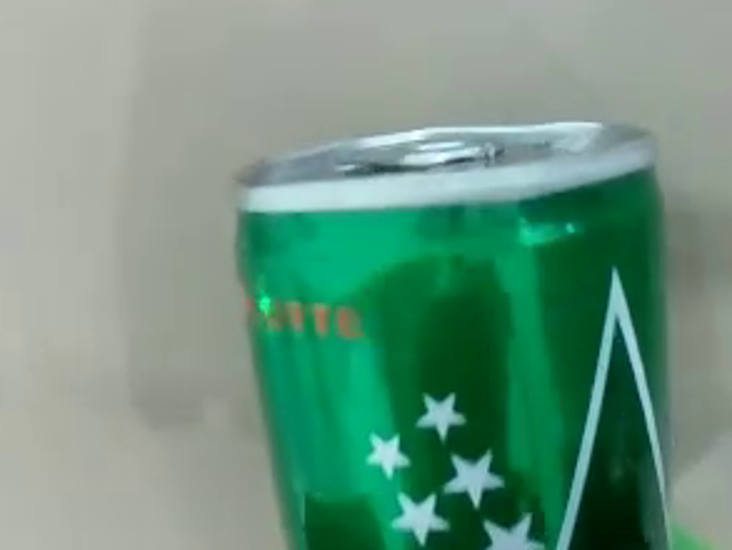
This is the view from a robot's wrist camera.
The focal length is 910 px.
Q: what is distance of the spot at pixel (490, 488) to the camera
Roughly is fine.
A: Roughly 0.09 m from the viewpoint.
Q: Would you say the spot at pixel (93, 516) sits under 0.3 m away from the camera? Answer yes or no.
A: Yes
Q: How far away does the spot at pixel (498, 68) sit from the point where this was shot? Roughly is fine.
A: The camera is 0.14 m from the spot at pixel (498, 68).
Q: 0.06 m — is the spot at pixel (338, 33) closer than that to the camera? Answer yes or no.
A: No
